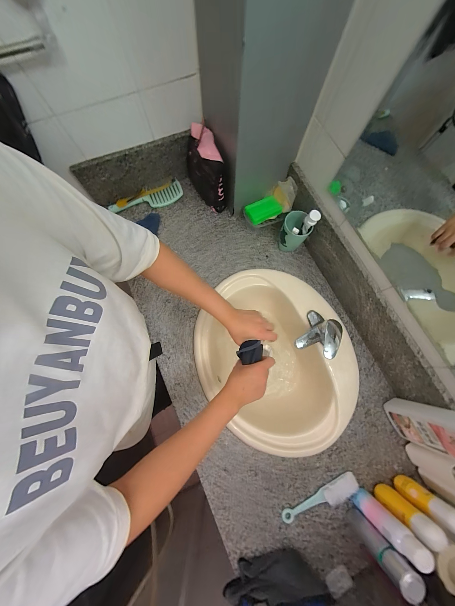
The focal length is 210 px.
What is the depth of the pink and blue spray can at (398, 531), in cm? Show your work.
Edge pixels: (356, 492), (433, 572)
Actual size across the view ≈ 24.1 cm
Apparent size = sqrt((433 - 356)^2 + (572 - 492)^2) = 111 px
Depth = focal length * actual size / apparent size = 210 * 24.1 / 111 = 45.6 cm
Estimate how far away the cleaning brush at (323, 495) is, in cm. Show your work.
Edge pixels: (285, 523), (356, 479)
Actual size across the view ≈ 20.9 cm
Apparent size = sqrt((356 - 285)^2 + (523 - 479)^2) = 84 px
Depth = focal length * actual size / apparent size = 210 * 20.9 / 84 = 52.2 cm
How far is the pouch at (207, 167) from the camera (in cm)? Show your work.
Edge pixels: (203, 123), (207, 205)
Actual size across the view ≈ 26.2 cm
Apparent size = sqrt((207 - 203)^2 + (205 - 123)^2) = 82 px
Depth = focal length * actual size / apparent size = 210 * 26.2 / 82 = 67.1 cm
